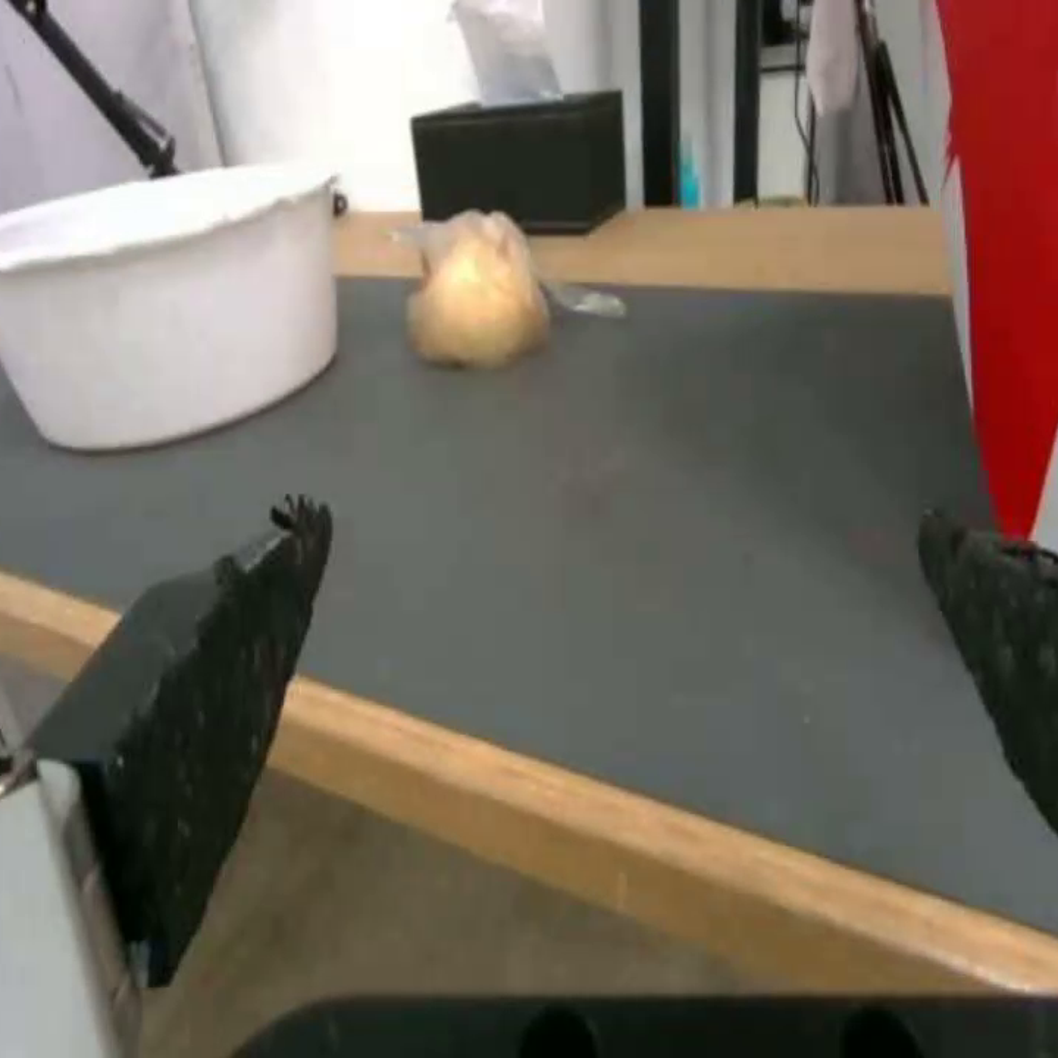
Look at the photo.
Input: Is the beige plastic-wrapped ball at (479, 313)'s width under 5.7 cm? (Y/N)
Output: N
